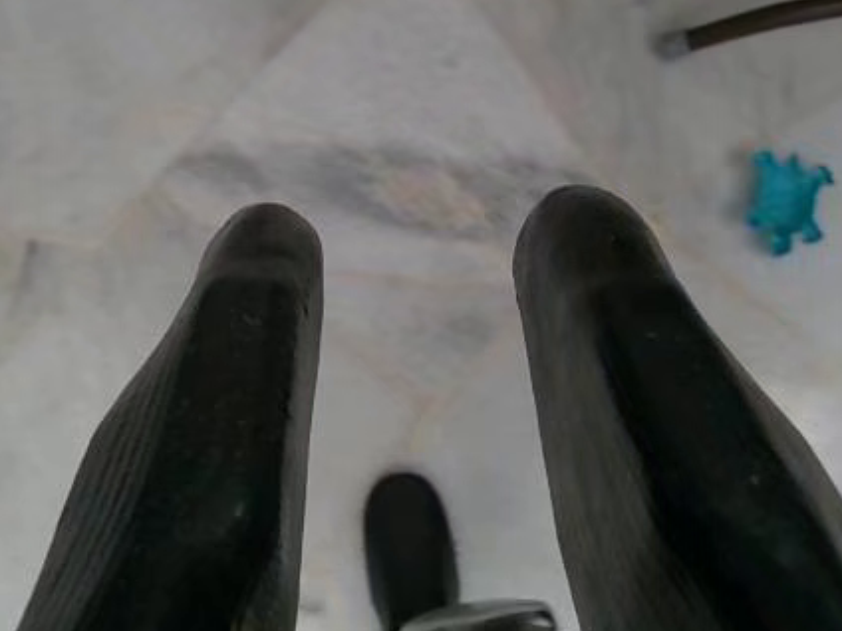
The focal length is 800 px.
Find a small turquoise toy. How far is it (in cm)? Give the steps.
Pixel: (787, 187)
Opposite edges: (784, 252), (794, 155)
Span in the image = √((794 − 784)² + (252 − 155)²) = 98 px
Real span ≈ 8.7 cm
Depth = focal length × real span / span in the image = 800 × 8.7 / 98 = 71.0 cm
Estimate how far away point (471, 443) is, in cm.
65.8
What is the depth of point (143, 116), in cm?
74.1
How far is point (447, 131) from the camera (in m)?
0.728
